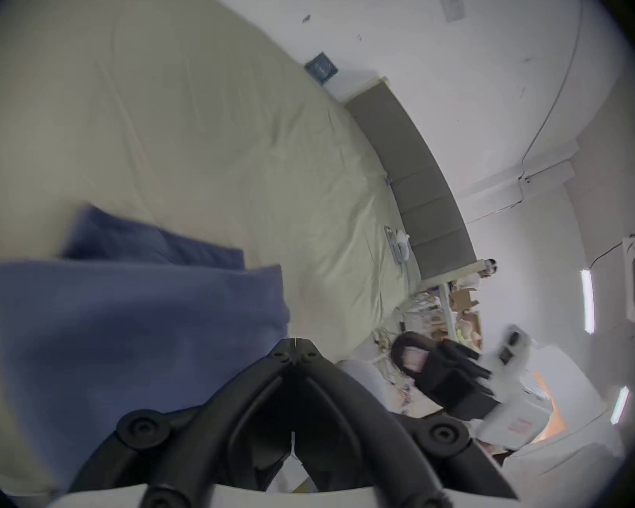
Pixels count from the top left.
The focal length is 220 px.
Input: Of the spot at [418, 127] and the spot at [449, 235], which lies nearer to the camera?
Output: spot at [449, 235]
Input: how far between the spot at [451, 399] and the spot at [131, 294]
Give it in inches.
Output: 10.3
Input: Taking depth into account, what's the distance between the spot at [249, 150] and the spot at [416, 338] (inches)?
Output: 11.8
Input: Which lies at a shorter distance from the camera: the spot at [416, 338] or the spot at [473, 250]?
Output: spot at [416, 338]
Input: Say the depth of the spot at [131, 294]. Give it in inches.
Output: 4.1
